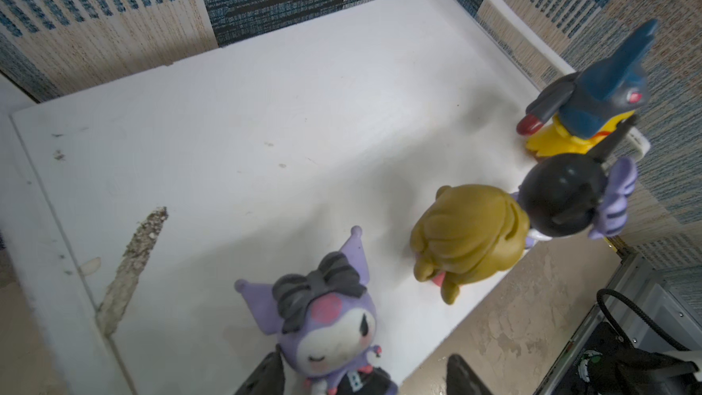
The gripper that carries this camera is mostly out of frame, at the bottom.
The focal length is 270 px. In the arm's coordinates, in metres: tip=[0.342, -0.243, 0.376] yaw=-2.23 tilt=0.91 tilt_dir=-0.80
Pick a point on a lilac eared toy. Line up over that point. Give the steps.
Lilac eared toy: pixel (326, 330)
Going straight down, the gripper lands at: (353, 368)
Offset right in the image ≈ -0.016 m
Offset up in the image ≈ 0.012 m
Image right, in the arm's axes = (cos(yaw), sin(yaw)) = (cos(-2.23), sin(-2.23)) = (-0.612, -0.790)
Image up, in the arm's axes = (-sin(yaw), cos(yaw)) = (0.790, -0.612)
Move = offset right × image right + offset up × image up = -0.016 × (-0.612, -0.790) + 0.012 × (0.790, -0.612) = (0.019, 0.005) m
Goal = tip + move = (0.342, -0.243) + (0.019, 0.005) = (0.361, -0.238) m
Distance to move = √(0.019² + 0.005²) = 0.01965 m
Lined up already (within 0.02 m)? 0.01965 < 0.02, so yes
